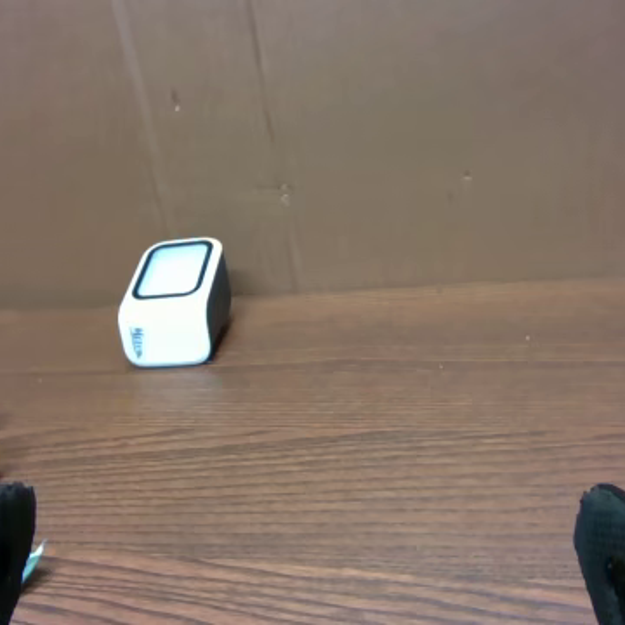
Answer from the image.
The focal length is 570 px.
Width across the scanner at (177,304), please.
My estimate is 11 centimeters.
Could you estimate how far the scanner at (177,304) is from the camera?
Roughly 53 centimeters from the viewpoint.
